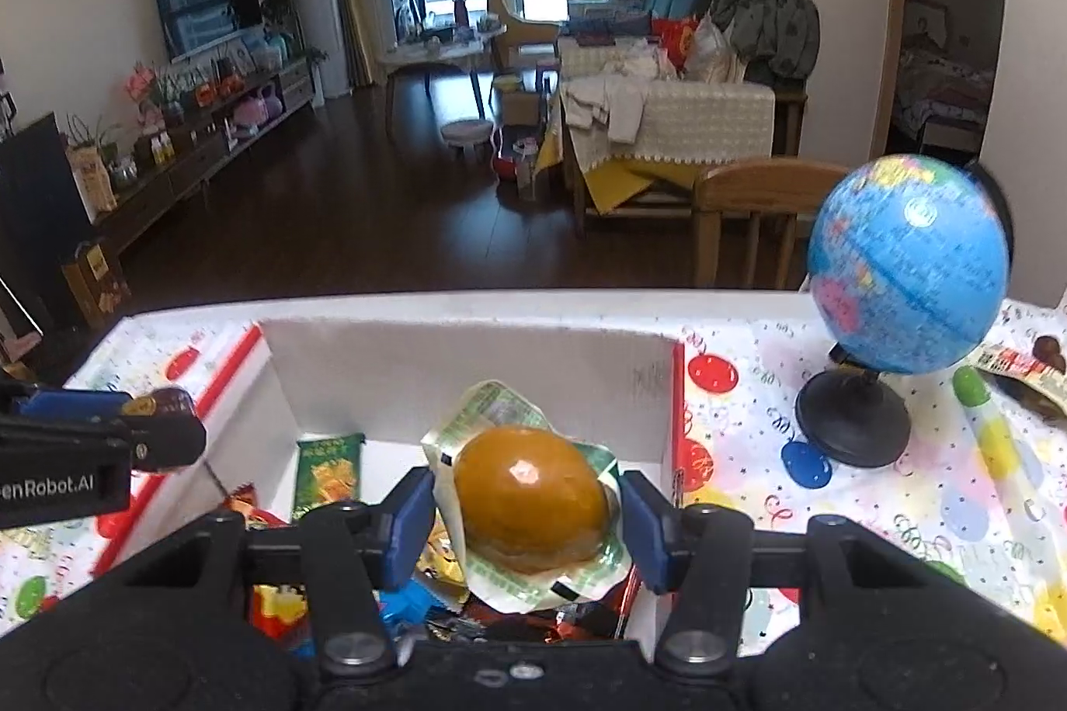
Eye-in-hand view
The width across the orange egg-shaped snack at pixel 533,505 works out to 3 cm.
Between the blue globe at pixel 909,268 and the orange egg-shaped snack at pixel 533,505, the more distant from the lens is the blue globe.
